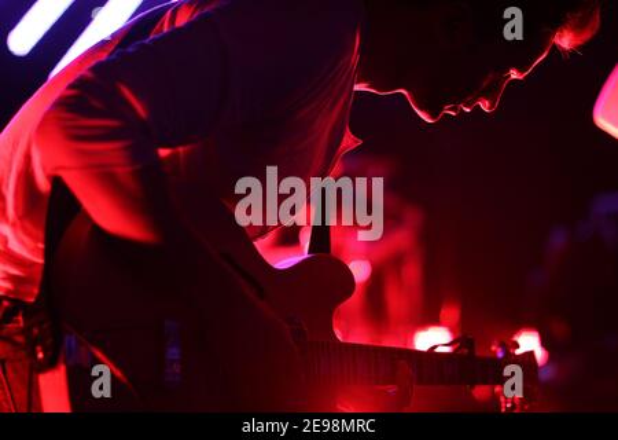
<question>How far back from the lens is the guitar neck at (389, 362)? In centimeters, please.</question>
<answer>About 179.8 cm from the camera.</answer>
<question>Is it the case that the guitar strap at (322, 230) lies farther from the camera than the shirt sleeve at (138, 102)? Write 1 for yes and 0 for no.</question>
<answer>1</answer>
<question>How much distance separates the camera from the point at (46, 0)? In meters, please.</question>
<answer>Roughly 2.350 m.</answer>
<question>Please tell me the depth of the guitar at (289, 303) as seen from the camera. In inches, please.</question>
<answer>65.7 in or so.</answer>
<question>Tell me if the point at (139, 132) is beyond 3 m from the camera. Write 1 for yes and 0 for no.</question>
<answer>0</answer>
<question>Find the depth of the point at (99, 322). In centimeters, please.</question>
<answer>Looks like 143.2 cm.</answer>
